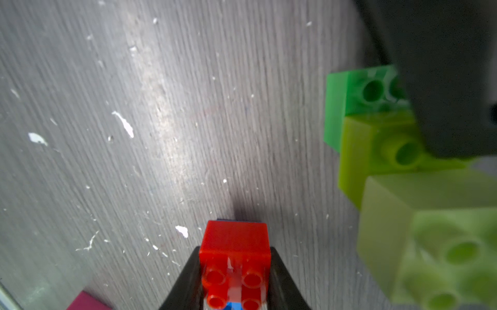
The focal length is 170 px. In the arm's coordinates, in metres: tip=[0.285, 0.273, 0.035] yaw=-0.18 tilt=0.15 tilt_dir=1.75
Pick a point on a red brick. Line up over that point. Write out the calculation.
Red brick: pixel (237, 233)
Spot straight below the gripper: (242, 255)
Error right in the picture ≈ -0.003 m
Error up in the picture ≈ 0.016 m
Picture right, in the arm's axes = (cos(yaw), sin(yaw)) = (cos(-0.18), sin(-0.18)) = (0.984, -0.179)
Picture up, in the arm's axes = (-sin(yaw), cos(yaw)) = (0.179, 0.984)
Move = error right * picture right + error up * picture up = -0.003 * (0.984, -0.179) + 0.016 * (0.179, 0.984) = (0.000, 0.016) m
Target = tip + move = (0.285, 0.273) + (0.000, 0.016) = (0.285, 0.289) m
Length of the move = sqrt(0.000^2 + 0.016^2) = 0.016 m
Lined up to begin with (within 0.02 m)? 0.016 < 0.02, so yes
